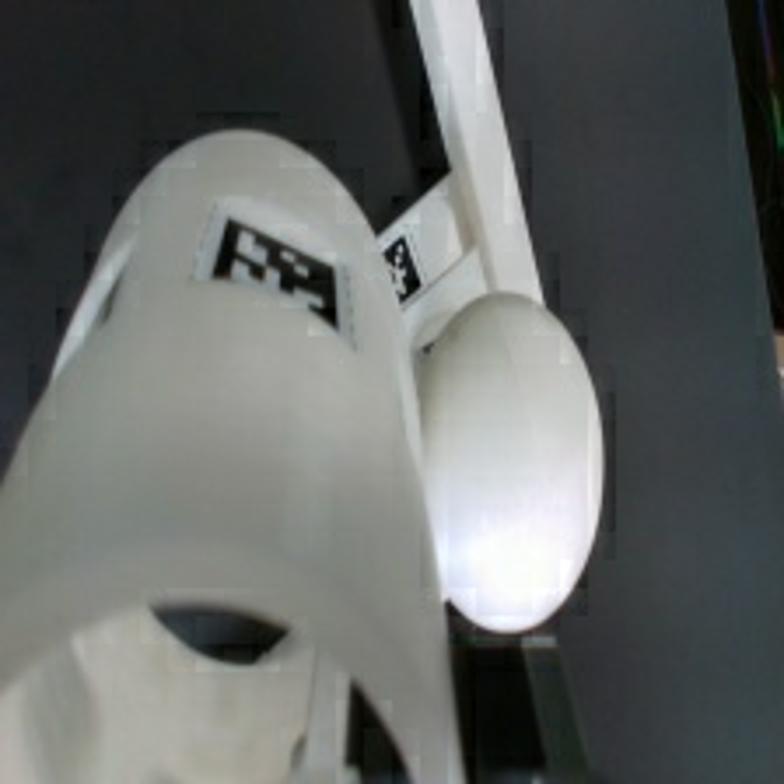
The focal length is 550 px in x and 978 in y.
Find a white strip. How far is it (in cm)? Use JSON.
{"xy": [453, 40], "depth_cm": 25.4}
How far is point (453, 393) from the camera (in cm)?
16.6
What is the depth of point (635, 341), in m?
0.323
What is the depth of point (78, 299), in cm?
26.1
